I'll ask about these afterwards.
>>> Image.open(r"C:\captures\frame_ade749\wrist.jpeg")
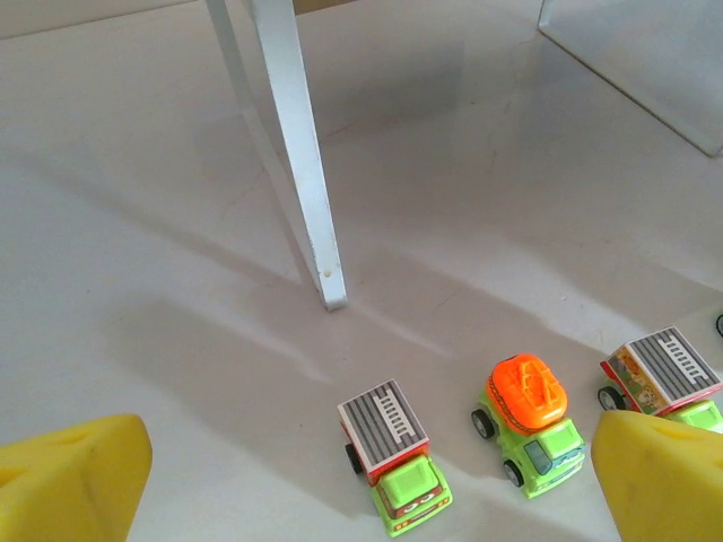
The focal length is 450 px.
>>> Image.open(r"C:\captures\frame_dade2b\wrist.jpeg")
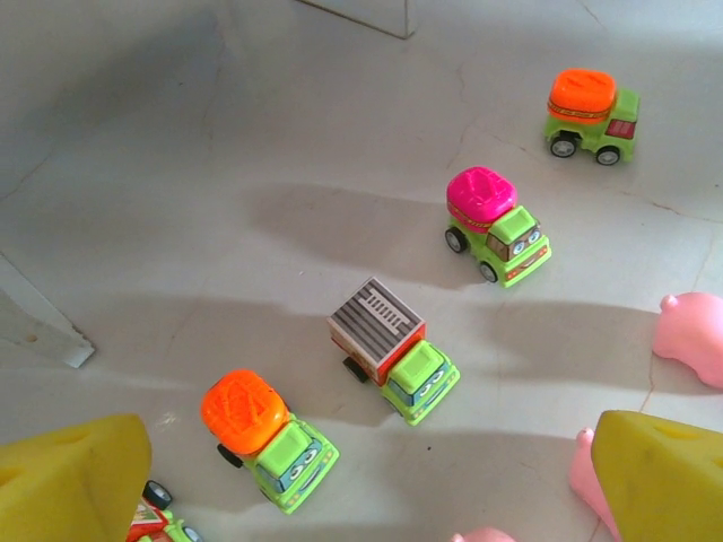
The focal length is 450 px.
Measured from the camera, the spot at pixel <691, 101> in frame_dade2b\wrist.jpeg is 252 millimeters away.
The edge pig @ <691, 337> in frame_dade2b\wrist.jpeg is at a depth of 168 millimeters.
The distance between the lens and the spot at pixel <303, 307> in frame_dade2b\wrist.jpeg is 215 millimeters.
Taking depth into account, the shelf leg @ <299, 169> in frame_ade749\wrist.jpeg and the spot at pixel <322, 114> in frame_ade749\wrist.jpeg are 201 millimeters apart.
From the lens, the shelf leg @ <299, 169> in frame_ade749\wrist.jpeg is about 167 millimeters away.
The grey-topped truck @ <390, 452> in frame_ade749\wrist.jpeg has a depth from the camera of 164 millimeters.
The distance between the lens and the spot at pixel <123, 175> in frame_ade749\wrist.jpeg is 319 millimeters.
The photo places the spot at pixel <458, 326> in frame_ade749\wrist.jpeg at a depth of 234 millimeters.
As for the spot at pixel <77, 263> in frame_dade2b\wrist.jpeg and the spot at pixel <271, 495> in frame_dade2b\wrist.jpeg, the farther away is the spot at pixel <77, 263> in frame_dade2b\wrist.jpeg.
